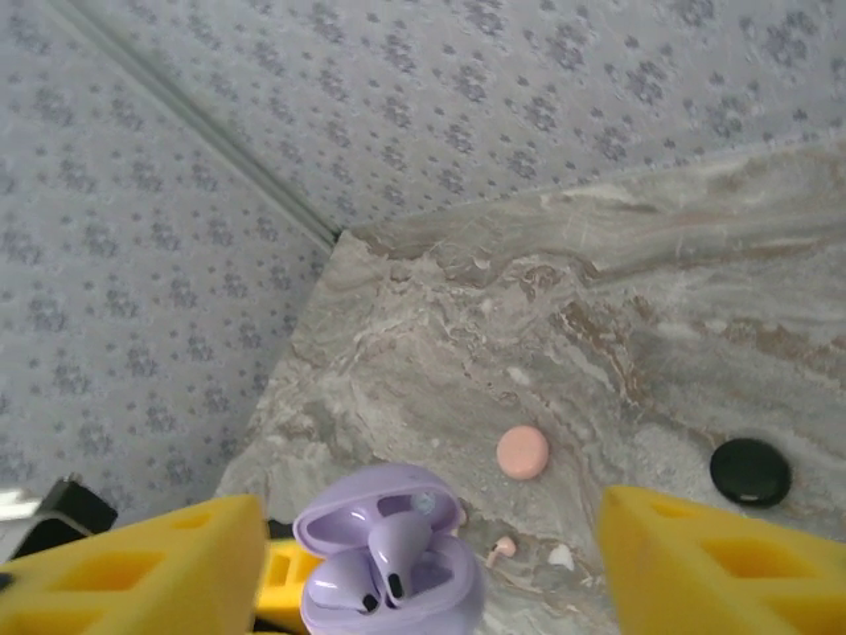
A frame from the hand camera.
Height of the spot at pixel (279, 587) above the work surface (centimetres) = 30.8
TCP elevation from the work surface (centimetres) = 35.1
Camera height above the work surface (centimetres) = 42.9
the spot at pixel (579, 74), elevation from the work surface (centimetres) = 13.2
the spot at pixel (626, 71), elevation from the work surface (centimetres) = 11.8
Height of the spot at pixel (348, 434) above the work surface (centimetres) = 0.0
